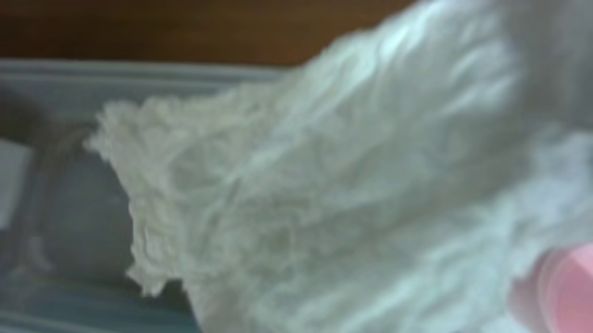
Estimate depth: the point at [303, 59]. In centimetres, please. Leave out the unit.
32.6

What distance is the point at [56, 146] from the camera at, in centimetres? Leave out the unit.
32.7

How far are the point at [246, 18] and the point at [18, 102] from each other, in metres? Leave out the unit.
0.248

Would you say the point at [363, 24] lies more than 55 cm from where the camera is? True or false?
false

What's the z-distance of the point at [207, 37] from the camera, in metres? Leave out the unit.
0.349

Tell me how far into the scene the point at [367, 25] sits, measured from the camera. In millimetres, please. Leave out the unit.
327

